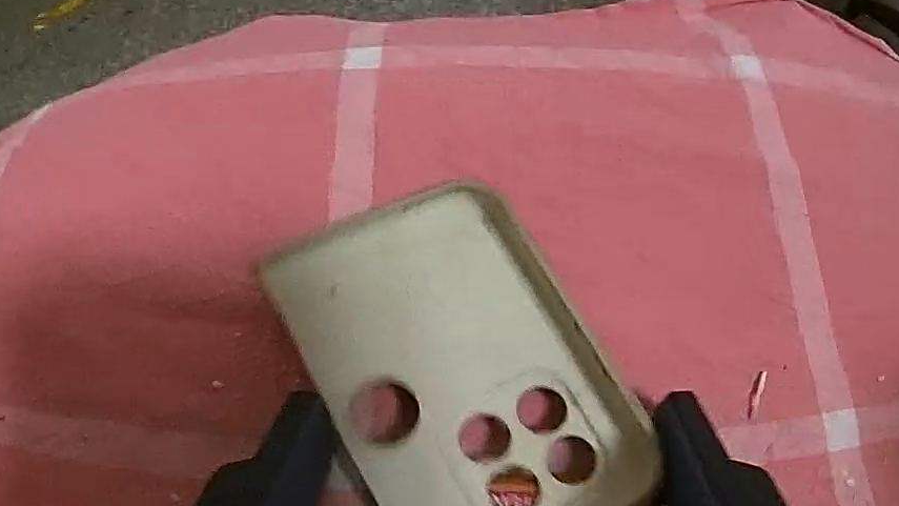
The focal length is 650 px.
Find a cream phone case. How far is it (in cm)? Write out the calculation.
Pixel: (491, 433)
Edge pixels: (347, 448), (575, 316)
Size in the image = sqrt((575 - 347)**2 + (448 - 316)**2) = 263 px
Actual size ~ 4.9 cm
Depth = focal length * actual size / size in the image = 650 * 4.9 / 263 = 12.1 cm
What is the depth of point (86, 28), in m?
0.813
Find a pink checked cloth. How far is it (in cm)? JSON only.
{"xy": [41, 344], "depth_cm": 11.2}
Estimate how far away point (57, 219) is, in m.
0.129
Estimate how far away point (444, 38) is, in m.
0.162
